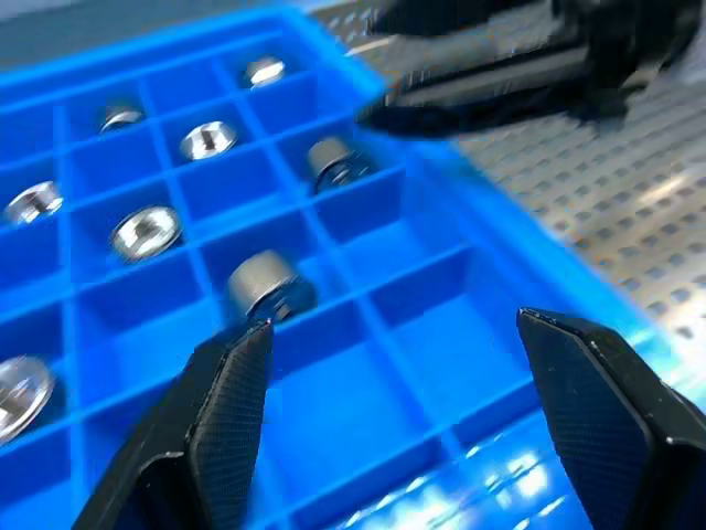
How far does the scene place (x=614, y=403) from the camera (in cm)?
6.7

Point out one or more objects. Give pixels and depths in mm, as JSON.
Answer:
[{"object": "roller", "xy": [269, 285], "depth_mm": 172}]

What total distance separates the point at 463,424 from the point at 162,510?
0.272 ft

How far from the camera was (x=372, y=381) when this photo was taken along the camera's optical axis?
0.17 metres

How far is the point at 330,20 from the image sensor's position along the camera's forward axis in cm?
39.2

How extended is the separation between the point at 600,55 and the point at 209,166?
16.6 cm

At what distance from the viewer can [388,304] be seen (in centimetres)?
17.1

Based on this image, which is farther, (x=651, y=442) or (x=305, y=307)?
(x=305, y=307)

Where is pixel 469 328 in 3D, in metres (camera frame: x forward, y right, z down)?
(0.182, 0.048, 0.025)

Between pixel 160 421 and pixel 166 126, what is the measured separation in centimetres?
19.6

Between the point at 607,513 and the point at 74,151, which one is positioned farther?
the point at 74,151

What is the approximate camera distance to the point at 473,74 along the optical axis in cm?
15.2

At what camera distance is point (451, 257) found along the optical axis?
6.68 inches

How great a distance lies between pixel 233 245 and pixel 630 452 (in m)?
0.16

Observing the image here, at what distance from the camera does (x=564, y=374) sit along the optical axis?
3.26 inches

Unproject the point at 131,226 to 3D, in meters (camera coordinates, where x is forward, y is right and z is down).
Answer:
(0.197, -0.101, -0.020)

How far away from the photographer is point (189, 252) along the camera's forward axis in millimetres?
178

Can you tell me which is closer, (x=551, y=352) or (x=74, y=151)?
(x=551, y=352)
